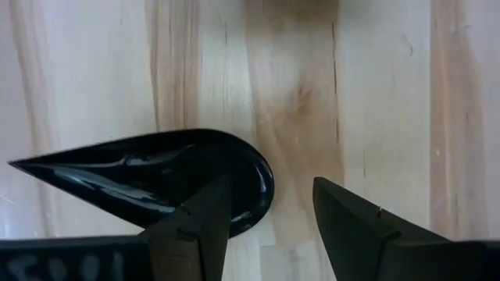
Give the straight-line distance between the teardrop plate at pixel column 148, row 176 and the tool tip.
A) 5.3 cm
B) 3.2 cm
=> A)
